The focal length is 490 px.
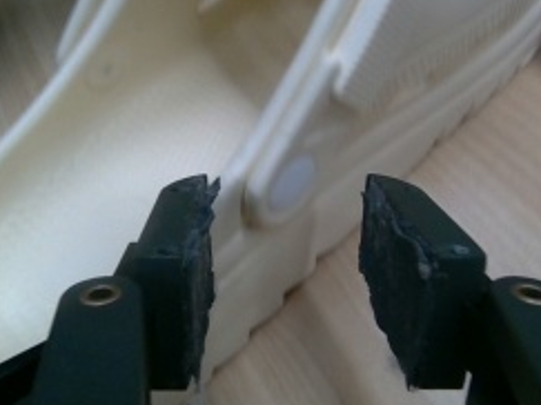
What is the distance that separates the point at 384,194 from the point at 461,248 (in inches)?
0.91

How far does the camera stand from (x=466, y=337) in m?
0.077

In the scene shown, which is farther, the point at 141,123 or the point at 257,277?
the point at 141,123

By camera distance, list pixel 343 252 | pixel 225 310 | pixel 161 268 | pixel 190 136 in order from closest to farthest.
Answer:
pixel 161 268 < pixel 225 310 < pixel 343 252 < pixel 190 136

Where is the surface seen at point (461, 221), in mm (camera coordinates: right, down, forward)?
(61, 6, 158)

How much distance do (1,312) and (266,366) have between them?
8.8 cm

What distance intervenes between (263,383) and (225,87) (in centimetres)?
11.5

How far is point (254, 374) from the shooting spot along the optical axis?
0.478ft

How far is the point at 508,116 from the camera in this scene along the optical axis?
0.572 feet

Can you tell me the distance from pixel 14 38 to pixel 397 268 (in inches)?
9.89

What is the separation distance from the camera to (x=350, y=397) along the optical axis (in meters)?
0.138

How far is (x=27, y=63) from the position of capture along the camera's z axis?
24.0cm

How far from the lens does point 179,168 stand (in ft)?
0.602

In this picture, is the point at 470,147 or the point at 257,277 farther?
the point at 470,147

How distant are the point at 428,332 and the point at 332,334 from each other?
2.88 inches

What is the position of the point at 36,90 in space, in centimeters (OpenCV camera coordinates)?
(-11.3, -5.5, 22.8)

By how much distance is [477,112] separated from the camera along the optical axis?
0.177 metres

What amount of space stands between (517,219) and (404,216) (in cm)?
8.7

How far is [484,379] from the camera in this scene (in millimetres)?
73

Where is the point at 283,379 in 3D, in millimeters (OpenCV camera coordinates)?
(4, 52, 144)

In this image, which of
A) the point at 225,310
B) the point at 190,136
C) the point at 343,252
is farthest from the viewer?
the point at 190,136

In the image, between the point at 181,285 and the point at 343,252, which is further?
the point at 343,252

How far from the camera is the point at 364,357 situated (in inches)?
5.62
